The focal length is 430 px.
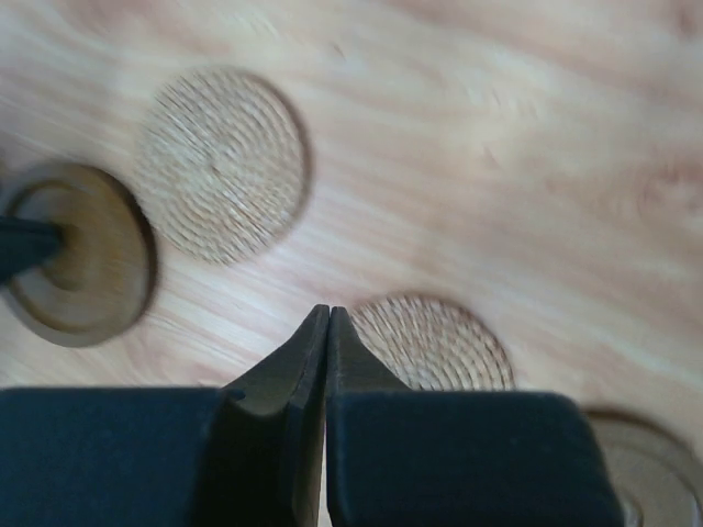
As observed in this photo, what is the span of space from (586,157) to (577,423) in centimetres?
19.3

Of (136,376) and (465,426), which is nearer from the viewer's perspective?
(465,426)

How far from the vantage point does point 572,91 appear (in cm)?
18.9

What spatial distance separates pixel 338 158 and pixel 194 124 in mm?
81

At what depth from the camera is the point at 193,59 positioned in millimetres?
222

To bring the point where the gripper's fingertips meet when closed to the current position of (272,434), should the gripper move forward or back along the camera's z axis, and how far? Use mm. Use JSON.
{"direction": "back", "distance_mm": 104}

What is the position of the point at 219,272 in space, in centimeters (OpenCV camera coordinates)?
(-7.2, 0.7, 23.8)

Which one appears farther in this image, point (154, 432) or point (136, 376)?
point (136, 376)

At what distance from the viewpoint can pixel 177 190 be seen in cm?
23.7

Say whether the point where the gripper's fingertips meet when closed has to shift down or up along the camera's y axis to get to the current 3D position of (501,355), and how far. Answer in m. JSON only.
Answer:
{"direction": "down", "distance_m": 0.028}

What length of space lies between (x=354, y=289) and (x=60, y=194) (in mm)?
178

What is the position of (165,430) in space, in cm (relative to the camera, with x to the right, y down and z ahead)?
(-1.4, 1.3, 3.1)

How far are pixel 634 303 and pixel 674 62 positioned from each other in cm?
10.6

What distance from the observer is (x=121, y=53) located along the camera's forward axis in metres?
0.230

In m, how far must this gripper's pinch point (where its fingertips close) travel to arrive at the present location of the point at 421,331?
0.084

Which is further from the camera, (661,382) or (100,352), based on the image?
(100,352)

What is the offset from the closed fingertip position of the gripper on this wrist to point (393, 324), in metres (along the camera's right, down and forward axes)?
(0.030, 0.013, 0.073)

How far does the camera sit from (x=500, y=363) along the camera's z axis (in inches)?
8.45

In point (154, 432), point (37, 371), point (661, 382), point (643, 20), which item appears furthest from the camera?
point (37, 371)

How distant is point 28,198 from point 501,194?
266 mm

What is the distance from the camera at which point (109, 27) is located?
0.749 feet

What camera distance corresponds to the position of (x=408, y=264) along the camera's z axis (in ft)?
0.716

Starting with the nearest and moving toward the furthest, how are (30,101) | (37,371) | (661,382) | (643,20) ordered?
1. (643,20)
2. (661,382)
3. (30,101)
4. (37,371)

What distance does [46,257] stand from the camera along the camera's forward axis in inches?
9.72

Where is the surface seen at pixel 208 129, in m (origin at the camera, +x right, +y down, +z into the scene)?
(-0.075, -0.070, 0.227)

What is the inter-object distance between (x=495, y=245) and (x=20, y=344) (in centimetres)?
30.5

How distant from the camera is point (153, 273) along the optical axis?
0.247 m
